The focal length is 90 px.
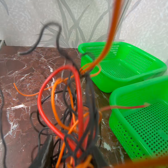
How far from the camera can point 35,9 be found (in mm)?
475

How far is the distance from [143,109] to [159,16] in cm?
43.1

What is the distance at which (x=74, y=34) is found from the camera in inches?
25.56

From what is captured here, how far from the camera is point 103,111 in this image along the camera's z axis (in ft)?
1.101

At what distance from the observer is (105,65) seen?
22.10 inches

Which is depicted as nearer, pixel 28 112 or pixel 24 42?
pixel 28 112

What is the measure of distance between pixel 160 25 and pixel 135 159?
56.3cm

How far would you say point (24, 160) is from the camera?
0.184 m

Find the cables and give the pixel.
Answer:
(80, 104)

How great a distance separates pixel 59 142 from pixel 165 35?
61.6 centimetres

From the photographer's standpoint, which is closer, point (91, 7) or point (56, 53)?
point (56, 53)

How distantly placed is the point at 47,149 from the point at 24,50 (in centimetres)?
54.6

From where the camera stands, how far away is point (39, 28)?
1.759 feet

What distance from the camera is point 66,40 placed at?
0.650 m

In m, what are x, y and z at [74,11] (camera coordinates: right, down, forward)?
(-0.061, -0.403, 0.561)

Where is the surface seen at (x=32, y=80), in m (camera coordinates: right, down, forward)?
(-0.201, -0.012, 0.341)

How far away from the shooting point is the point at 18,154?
187 millimetres
